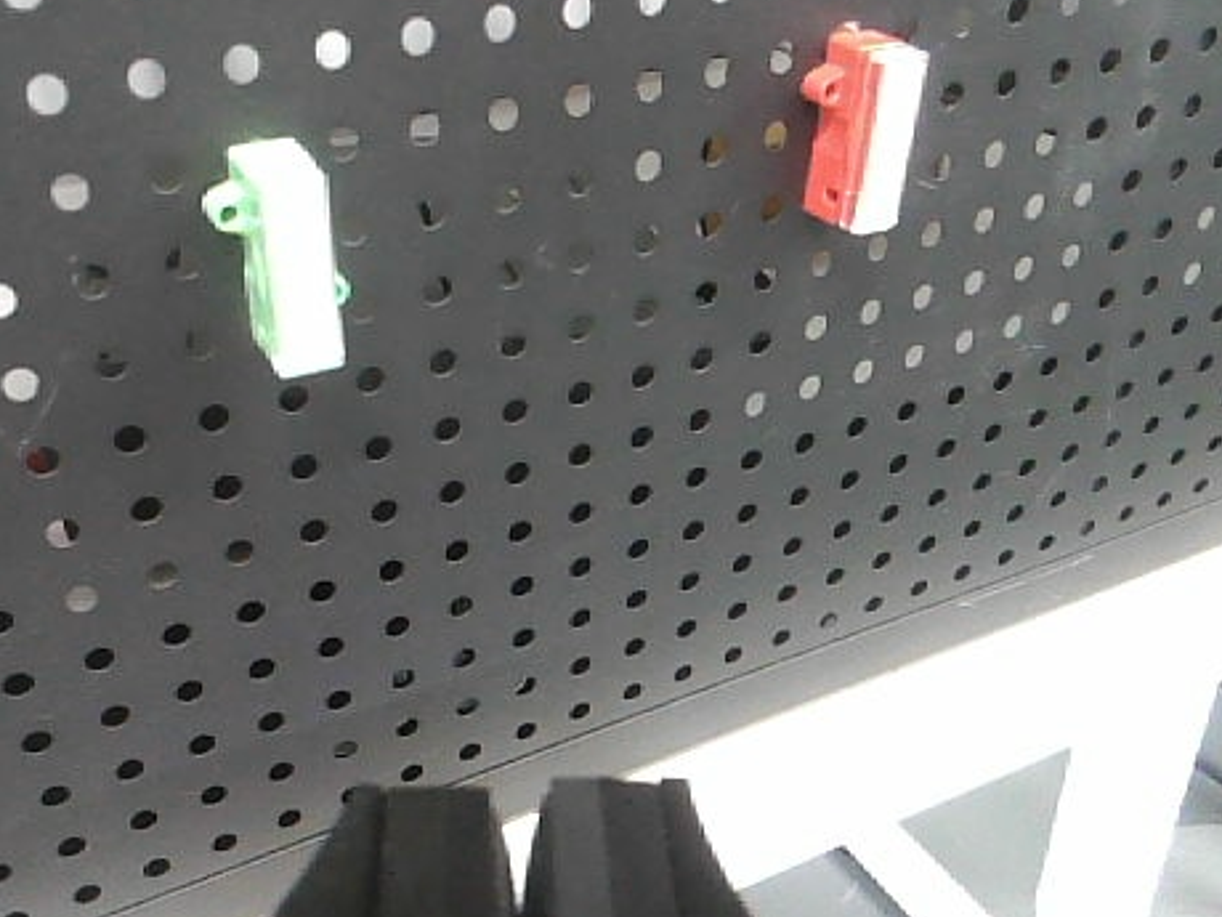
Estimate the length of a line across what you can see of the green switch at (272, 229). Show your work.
Actual size ~ 4.1 cm
Endpoints: (255, 139), (301, 377)
Size in the image = sqrt((301 - 255)**2 + (377 - 139)**2) = 242 px
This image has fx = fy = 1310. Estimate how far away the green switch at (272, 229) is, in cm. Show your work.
Distance = focal length * actual size / size in the image = 1310 * 4.1 / 242 = 22.2 cm
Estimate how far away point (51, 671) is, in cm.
26.1
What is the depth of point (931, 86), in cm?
28.7
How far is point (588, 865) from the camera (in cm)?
9.3
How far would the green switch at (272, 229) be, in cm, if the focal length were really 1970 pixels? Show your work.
Distance = focal length * actual size / size in the image = 1970 * 4.1 / 242 = 33.4 cm
